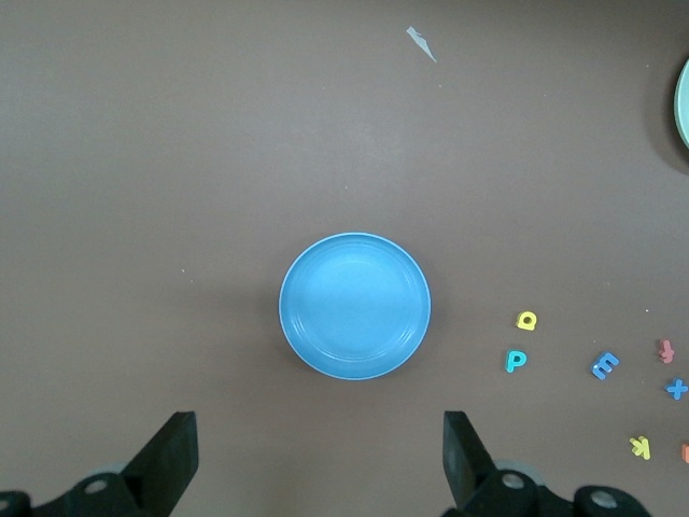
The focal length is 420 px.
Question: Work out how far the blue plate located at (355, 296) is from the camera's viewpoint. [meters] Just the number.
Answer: 0.562

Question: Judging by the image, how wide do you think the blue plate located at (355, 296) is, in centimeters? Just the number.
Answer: 19.7

